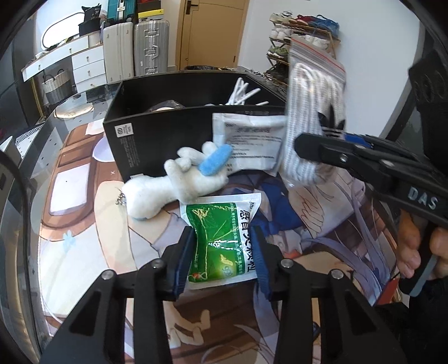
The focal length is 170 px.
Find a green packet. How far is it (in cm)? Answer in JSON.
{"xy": [223, 259], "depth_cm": 11.3}
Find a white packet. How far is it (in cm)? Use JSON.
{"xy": [255, 138], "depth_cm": 15.0}
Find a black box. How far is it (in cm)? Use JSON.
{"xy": [143, 139], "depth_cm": 11.8}
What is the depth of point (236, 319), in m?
0.093
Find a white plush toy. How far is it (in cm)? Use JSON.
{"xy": [145, 193], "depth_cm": 12.4}
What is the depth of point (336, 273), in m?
0.063
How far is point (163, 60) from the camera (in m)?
1.309
